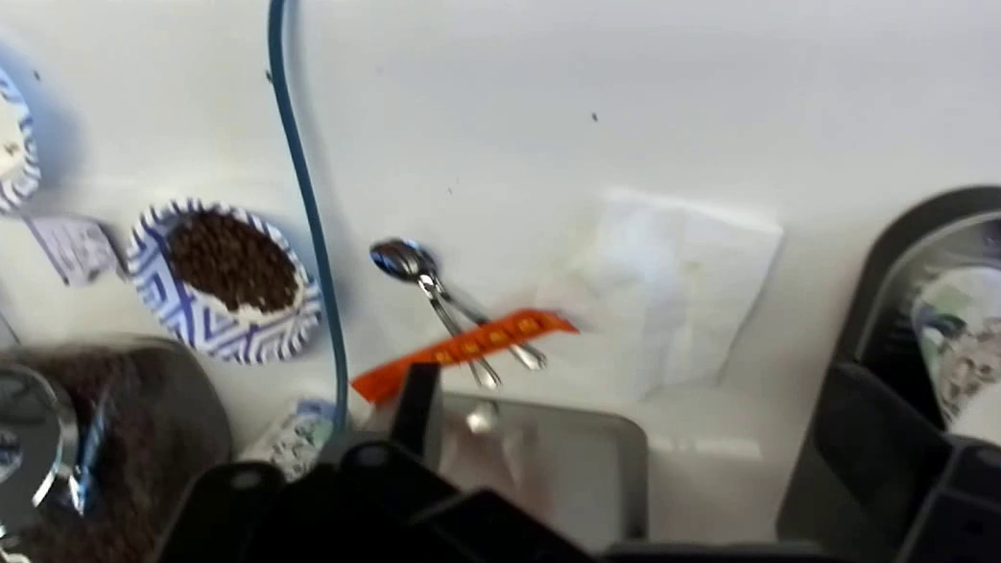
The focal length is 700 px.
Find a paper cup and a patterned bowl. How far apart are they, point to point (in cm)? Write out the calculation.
Paper cup: at (980, 343), depth ≈ 36.8 cm
Patterned bowl: at (209, 323), depth ≈ 58.4 cm
Gap in the image plane ≈ 49.1 cm
Depth gap = 58.4 - 36.8 = 21.6 cm
Distance = sqrt(gap in the image plane^2 + depth gap^2) = sqrt(49.1^2 + 21.6^2) = 53.6 cm
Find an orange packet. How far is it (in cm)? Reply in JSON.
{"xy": [473, 351], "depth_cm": 55.7}
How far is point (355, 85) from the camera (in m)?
0.464
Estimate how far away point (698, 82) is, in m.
0.428
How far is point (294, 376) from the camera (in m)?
0.631
